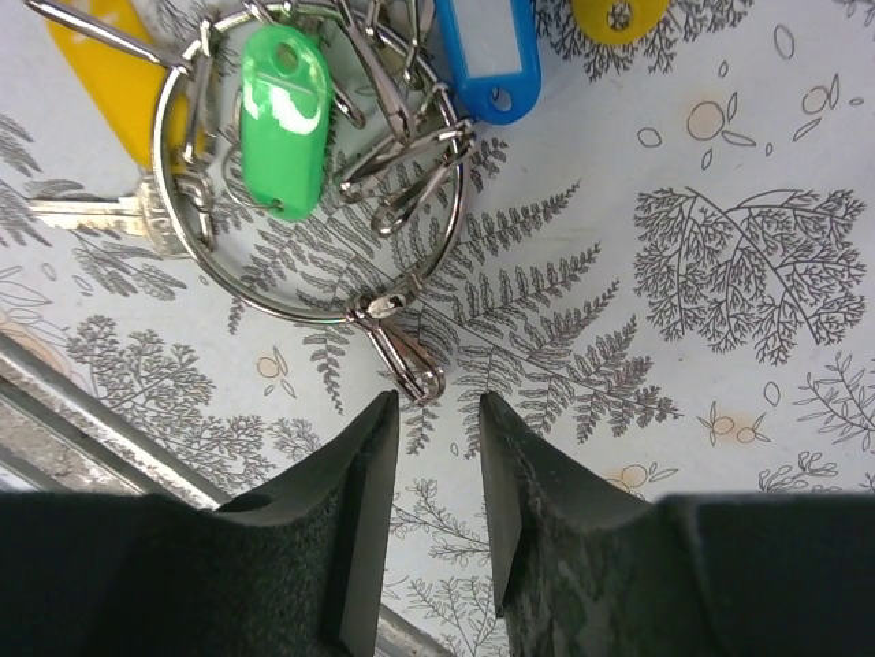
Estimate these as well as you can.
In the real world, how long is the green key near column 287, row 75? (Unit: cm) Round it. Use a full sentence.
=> The longest measurement of the green key near column 287, row 75 is around 5 centimetres.
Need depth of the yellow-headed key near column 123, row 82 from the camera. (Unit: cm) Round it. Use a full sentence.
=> The camera sees the yellow-headed key near column 123, row 82 at a depth of 13 centimetres.
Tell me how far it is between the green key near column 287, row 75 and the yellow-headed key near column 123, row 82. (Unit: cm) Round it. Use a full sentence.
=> The 3D distance between the green key near column 287, row 75 and the yellow-headed key near column 123, row 82 comes to 5 centimetres.
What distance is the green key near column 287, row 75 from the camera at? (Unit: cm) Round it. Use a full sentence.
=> The green key near column 287, row 75 is at a depth of 12 centimetres.
